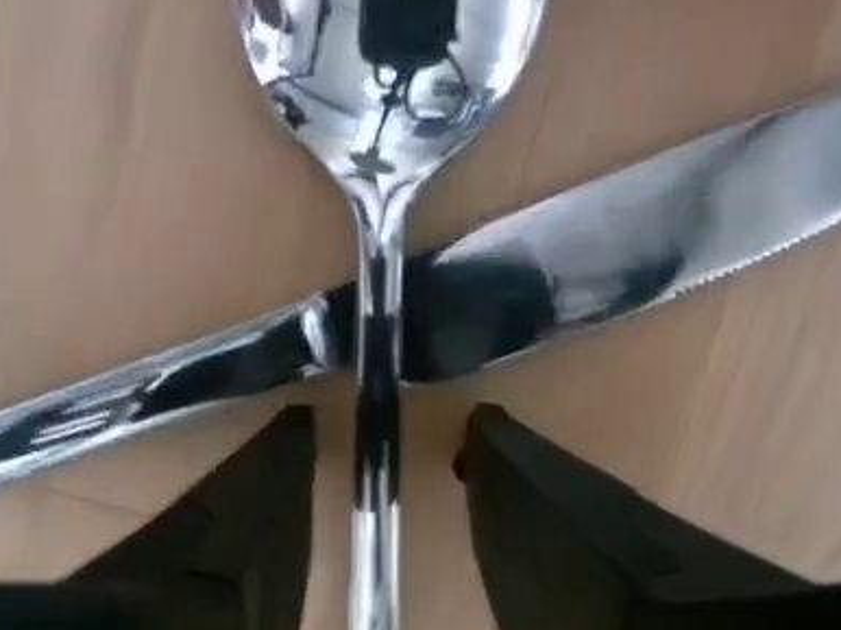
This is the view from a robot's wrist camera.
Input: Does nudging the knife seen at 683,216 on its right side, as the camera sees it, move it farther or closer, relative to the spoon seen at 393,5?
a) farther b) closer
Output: b
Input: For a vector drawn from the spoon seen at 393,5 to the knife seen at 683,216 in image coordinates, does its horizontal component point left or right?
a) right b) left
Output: a
